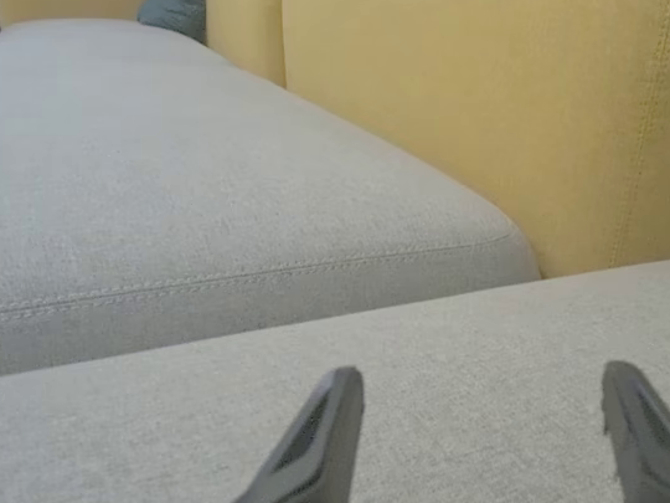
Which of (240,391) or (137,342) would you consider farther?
(137,342)

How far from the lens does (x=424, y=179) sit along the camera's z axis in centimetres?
65.3

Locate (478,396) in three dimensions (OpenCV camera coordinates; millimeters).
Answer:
(56, 57, 230)

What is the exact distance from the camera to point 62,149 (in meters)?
0.65

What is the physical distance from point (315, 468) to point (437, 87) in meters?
0.77

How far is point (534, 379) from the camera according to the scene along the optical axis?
240mm

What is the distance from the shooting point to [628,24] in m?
0.50

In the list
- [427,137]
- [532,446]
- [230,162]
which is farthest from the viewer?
[427,137]

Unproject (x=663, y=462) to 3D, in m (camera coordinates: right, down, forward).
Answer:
(0.043, 0.028, 0.070)

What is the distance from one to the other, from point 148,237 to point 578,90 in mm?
391

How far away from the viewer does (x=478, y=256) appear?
21.29 inches

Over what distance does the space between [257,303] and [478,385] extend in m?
0.26

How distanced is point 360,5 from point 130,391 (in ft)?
2.95

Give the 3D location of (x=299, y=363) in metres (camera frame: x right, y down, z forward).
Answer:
(-0.015, 0.049, 0.274)

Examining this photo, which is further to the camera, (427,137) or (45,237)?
(427,137)

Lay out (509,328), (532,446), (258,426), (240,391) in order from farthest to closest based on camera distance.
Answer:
(509,328)
(240,391)
(258,426)
(532,446)

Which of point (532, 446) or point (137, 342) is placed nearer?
point (532, 446)

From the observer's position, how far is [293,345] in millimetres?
294

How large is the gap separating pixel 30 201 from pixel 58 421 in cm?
32.3

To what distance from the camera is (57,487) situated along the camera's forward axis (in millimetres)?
203

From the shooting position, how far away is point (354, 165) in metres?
0.65

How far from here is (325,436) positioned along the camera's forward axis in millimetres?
84

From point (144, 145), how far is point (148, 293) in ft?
0.83
